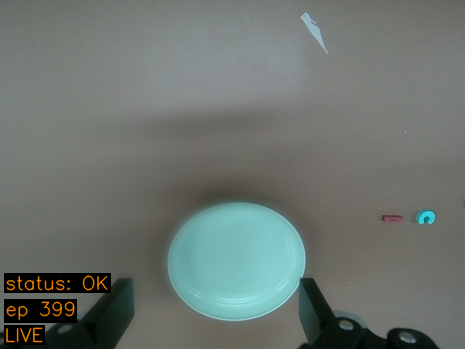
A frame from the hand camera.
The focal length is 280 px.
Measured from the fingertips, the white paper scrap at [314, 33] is 12 in away.
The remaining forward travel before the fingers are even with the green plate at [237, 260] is 10 in.
